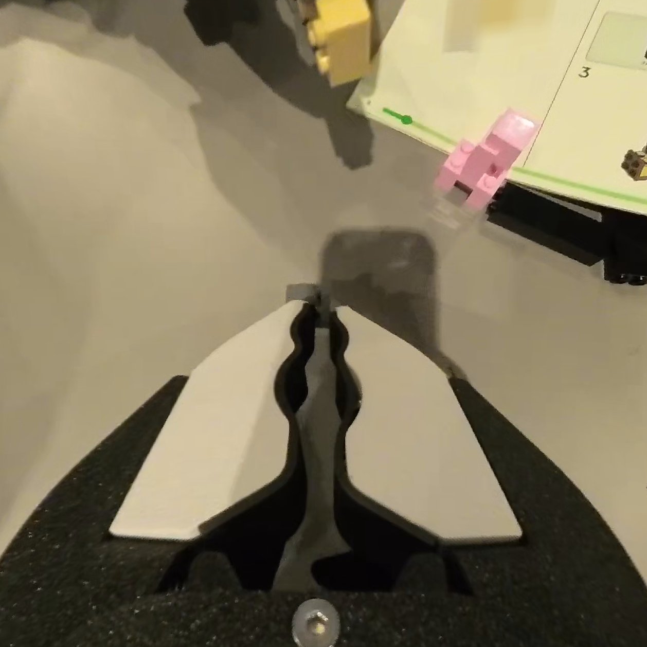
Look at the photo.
**Question:** Of the yellow brick at <345, 38> and the spot at pixel <124, 173>, which lies nearer to the camera?
**Answer:** The yellow brick at <345, 38>, it seems.

**Question:** What's the distance to the open instruction booklet at <628, 6> from the camera position?
**Answer:** It's 20.5 cm away.

**Question:** From the open instruction booklet at <628, 6>, how far is the yellow brick at <345, 38>?
**Answer:** They're about 20.2 cm apart.

**Question:** What's the camera depth reading for the spot at pixel <497, 143>?
**Answer:** About 15.2 cm from the camera.

**Question:** Depth of the spot at pixel <501, 261> from the viewer?
**Answer:** That's 18.0 cm.

**Question:** Measure the spot at pixel <501, 261> to the spot at pixel <297, 132>, straight line.
**Answer:** roughly 10.8 cm

